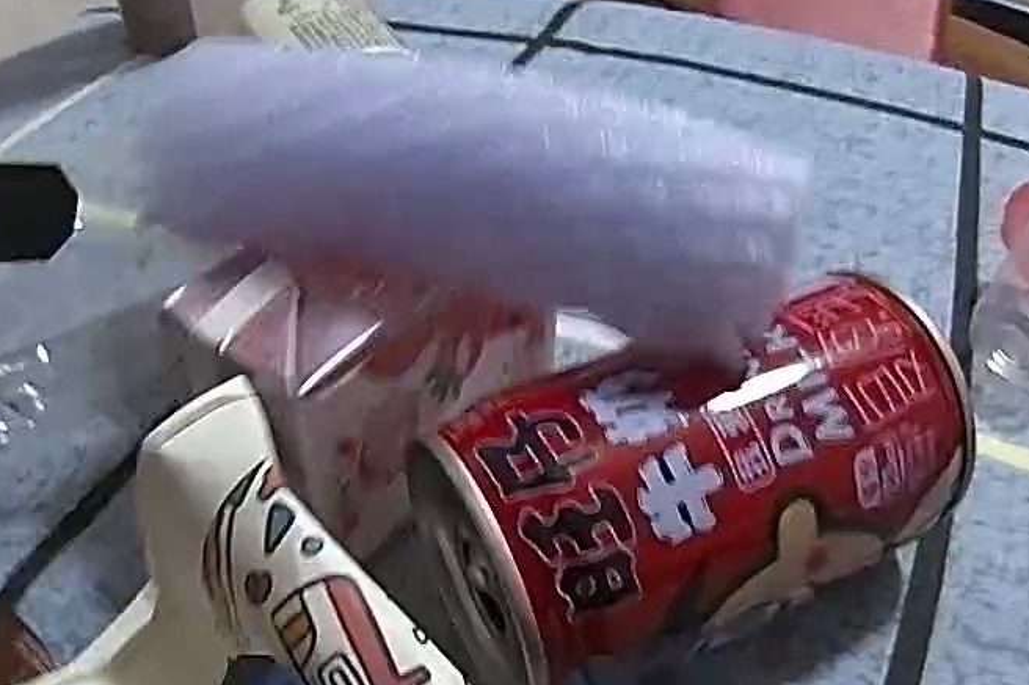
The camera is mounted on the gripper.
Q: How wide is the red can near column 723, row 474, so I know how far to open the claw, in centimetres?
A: 4
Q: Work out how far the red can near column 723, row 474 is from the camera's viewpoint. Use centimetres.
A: 13
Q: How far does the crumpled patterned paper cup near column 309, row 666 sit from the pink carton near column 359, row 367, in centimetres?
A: 5
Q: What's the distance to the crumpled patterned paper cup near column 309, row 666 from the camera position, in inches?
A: 4
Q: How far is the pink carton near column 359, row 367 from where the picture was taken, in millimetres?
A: 145
